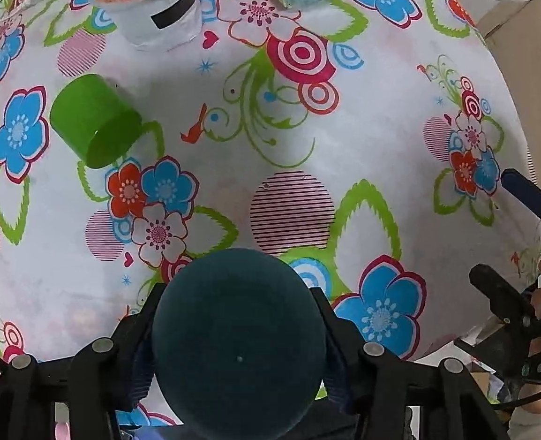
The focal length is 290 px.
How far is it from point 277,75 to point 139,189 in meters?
0.13

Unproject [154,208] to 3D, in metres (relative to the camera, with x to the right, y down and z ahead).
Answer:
(-0.081, -0.008, 0.189)

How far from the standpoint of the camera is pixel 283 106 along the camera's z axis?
0.20 metres

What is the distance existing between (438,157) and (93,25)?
328 mm

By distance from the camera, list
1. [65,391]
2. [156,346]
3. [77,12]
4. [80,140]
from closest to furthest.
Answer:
[65,391]
[156,346]
[80,140]
[77,12]

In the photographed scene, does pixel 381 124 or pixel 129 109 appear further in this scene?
pixel 381 124

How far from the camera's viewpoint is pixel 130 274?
188 millimetres

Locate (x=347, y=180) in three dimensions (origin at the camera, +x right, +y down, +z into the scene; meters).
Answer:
(0.055, -0.028, 0.198)

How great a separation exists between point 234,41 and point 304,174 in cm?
11.9

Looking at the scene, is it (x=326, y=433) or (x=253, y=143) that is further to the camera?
(x=326, y=433)

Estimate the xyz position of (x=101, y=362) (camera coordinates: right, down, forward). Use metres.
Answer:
(-0.046, 0.041, 0.064)

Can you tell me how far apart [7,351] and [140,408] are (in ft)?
0.53

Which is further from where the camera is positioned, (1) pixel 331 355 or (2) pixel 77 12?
(2) pixel 77 12

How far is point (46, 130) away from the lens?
18.3 cm

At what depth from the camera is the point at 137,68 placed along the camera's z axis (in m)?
0.19

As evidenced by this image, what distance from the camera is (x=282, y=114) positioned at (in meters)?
0.20

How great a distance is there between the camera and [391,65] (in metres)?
0.20

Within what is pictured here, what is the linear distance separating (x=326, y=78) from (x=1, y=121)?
1.007 ft

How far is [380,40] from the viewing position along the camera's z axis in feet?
0.66

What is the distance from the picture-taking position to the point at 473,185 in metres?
0.20

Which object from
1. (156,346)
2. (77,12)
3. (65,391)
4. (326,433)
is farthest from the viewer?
(326,433)

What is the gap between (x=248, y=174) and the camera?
193 mm

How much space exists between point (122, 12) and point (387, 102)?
0.20 m
